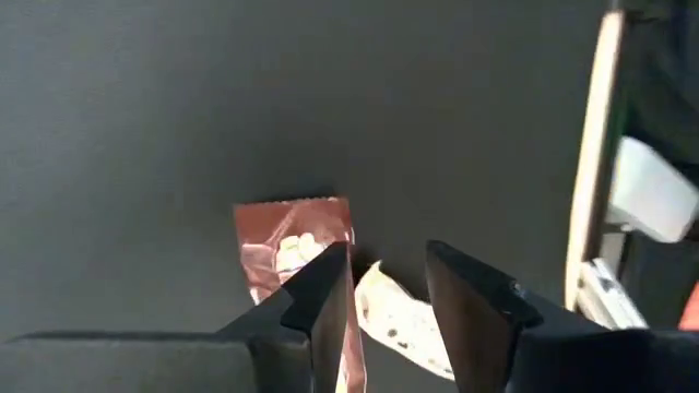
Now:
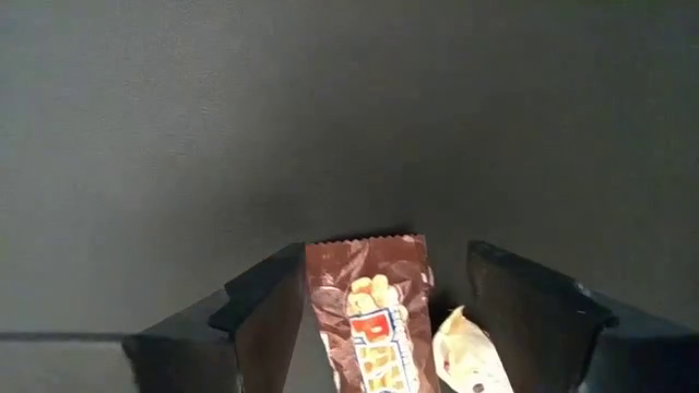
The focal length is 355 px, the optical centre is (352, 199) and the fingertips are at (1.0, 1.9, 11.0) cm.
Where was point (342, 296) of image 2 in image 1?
[272, 254]
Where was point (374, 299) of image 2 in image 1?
[301, 255]
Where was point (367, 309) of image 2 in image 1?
[295, 264]
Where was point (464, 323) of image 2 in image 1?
[380, 276]
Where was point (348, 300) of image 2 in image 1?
[278, 257]
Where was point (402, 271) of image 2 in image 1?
[327, 230]
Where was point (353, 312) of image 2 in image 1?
[282, 268]
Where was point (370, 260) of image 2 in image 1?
[298, 220]
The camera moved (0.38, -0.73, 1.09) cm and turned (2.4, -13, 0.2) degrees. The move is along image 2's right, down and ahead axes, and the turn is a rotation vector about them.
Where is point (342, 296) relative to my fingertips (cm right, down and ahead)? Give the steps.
In image 1: (272, 254)
Lens distortion: small
Without the rotation = (272, 254) rotated by (-2.4, 13, -0.2) degrees = (354, 268)
Shift in y = 268 - 296 = -28 px
Pixels from centre = 268 - 199 = 69 px
Depth = (focal length * move down - pixels from centre * move ahead) / shift = (355 * (-0.73) - 69 * 1.09) / (-28) = (-259.15 - 75.21) / (-28) = -334.36 / (-28) = 11.9 cm
Right of the camera = (x - centre x) * depth / focal length = (342 - 352) * 11.9 / 355 = -0.3 cm
Down from the camera = (y - centre y) * depth / focal length = (296 - 199) * 11.9 / 355 = 3.3 cm
Offset = (right, down, depth) - fingertips = (-0.3, 3.3, 11.9) - (1.0, 1.9, 11.0) = (-1.3, 1.4, 0.9) cm
Is that point where the fingertips would close? maybe
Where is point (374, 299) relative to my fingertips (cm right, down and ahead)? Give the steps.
In image 1: (301, 255)
Lens distortion: small
Without the rotation = (301, 255) rotated by (-2.4, 13, -0.2) degrees = (382, 270)
Shift in y = 270 - 299 = -29 px
Pixels from centre = 270 - 199 = 71 px
Depth = (focal length * move down - pixels from centre * move ahead) / shift = (355 * (-0.73) - 71 * 1.09) / (-29) = (-259.15 - 77.39) / (-29) = -336.54 / (-29) = 11.6 cm
Right of the camera = (x - centre x) * depth / focal length = (374 - 352) * 11.6 / 355 = 0.7 cm
Down from the camera = (y - centre y) * depth / focal length = (299 - 199) * 11.6 / 355 = 3.3 cm
Offset = (right, down, depth) - fingertips = (0.7, 3.3, 11.6) - (1.0, 1.9, 11.0) = (-0.3, 1.4, 0.6) cm
Is that point where the fingertips would close? maybe
